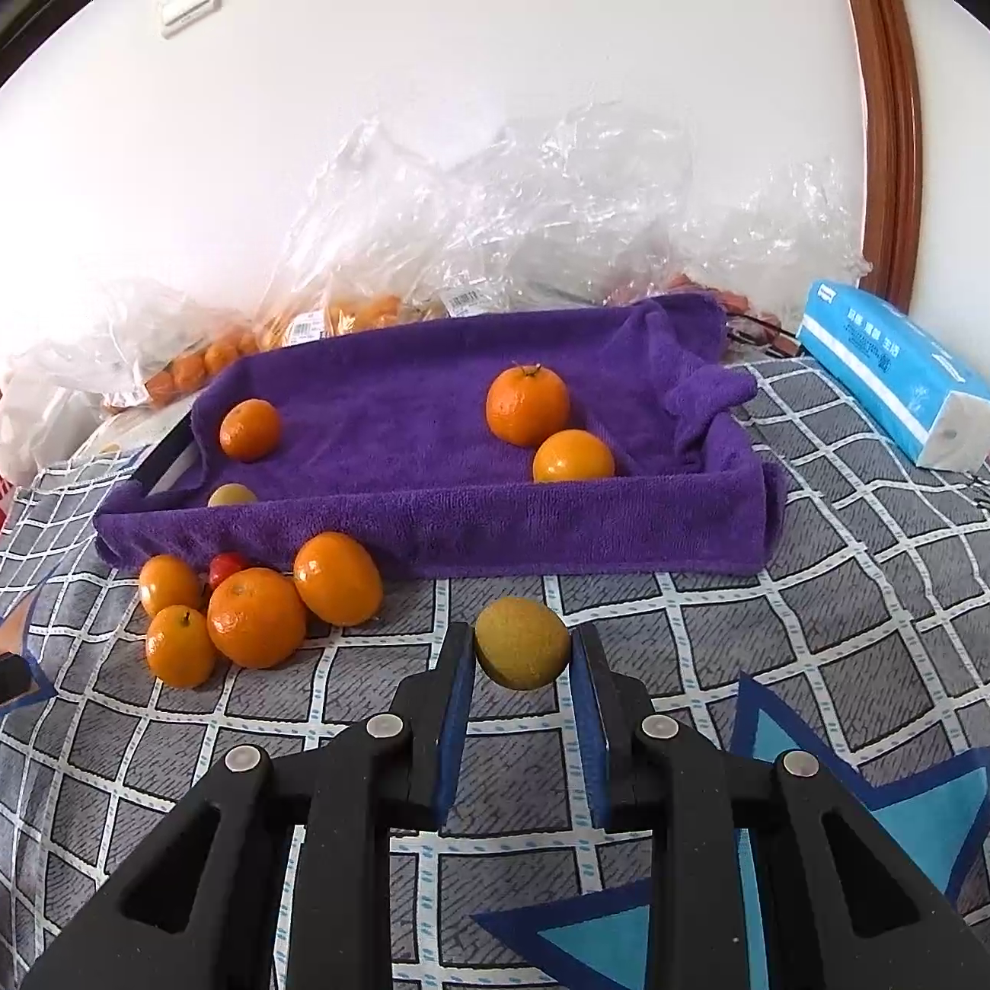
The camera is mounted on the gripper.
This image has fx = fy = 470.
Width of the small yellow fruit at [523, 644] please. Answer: roughly 2.3 cm
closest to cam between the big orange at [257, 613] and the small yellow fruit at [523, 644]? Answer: The small yellow fruit, by the look of it.
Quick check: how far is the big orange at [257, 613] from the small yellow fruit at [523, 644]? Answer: My estimate is 9.9 cm.
